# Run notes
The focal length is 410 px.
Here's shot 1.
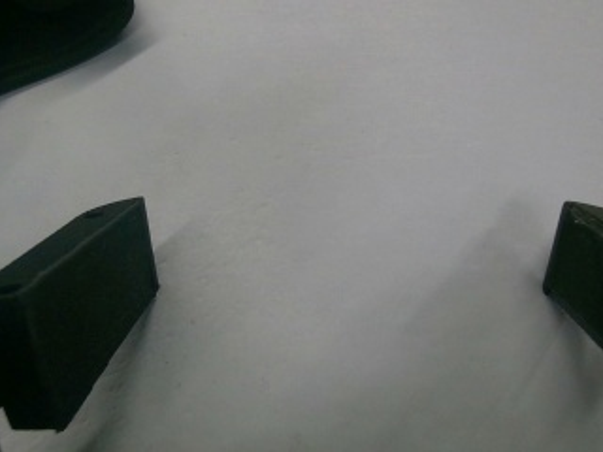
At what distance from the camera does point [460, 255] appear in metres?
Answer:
about 0.100 m
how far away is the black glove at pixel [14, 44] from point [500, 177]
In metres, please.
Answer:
about 0.143 m
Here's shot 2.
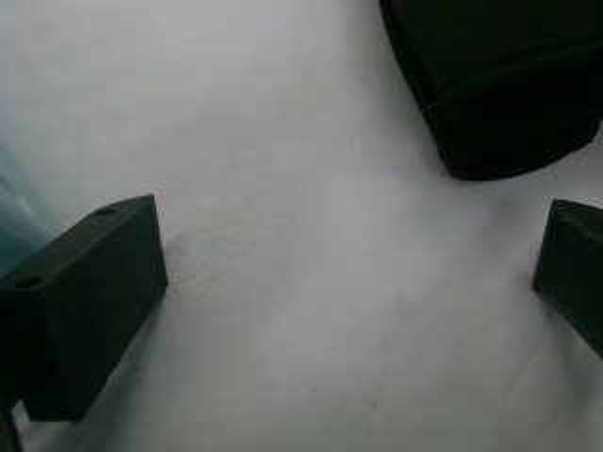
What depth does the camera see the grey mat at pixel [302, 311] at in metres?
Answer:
about 0.096 m
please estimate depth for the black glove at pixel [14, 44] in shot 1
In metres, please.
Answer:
about 0.121 m
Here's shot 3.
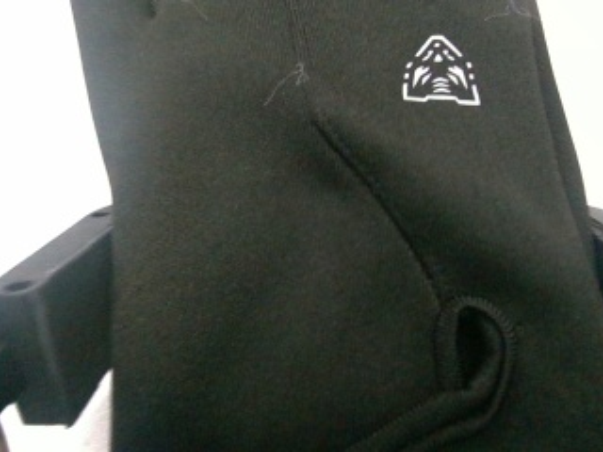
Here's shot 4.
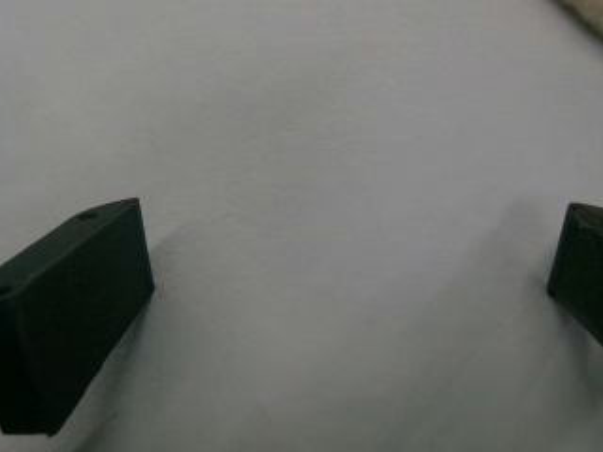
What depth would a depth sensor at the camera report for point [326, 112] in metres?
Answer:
about 0.119 m
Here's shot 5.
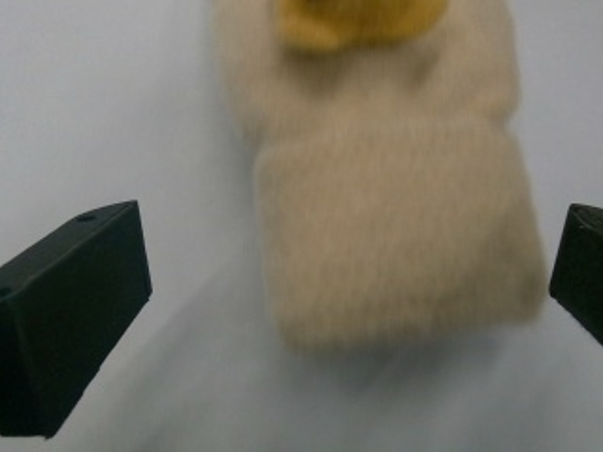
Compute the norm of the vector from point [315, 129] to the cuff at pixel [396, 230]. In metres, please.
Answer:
about 0.032 m
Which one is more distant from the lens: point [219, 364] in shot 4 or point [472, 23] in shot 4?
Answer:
point [472, 23] in shot 4
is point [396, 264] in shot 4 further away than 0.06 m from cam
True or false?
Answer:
true
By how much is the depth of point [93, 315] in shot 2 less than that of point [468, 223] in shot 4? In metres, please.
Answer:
0.035 m
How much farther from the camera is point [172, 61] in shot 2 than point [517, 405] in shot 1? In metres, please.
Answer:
0.043 m
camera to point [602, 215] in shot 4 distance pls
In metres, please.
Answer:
about 0.074 m
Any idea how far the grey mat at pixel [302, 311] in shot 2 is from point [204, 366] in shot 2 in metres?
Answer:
about 0.025 m
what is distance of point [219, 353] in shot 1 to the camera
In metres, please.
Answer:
about 0.092 m
